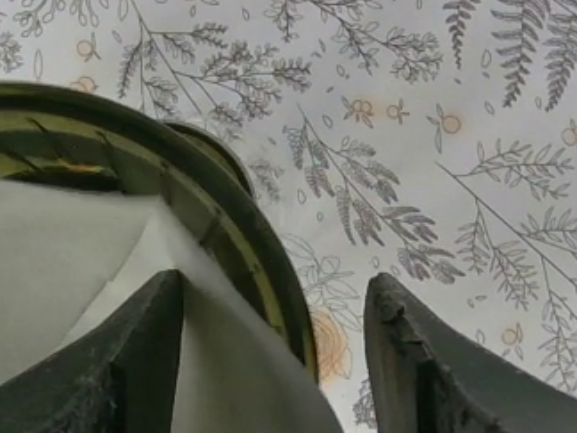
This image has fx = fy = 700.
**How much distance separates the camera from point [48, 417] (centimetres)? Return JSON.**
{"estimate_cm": 7.6}

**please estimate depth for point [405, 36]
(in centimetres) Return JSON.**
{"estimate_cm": 31.8}

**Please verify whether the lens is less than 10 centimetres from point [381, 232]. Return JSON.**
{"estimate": false}

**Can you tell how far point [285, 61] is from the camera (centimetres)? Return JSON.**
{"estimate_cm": 31.9}

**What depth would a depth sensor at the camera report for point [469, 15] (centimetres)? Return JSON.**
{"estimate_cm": 31.6}

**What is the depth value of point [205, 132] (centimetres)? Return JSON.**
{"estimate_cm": 32.4}

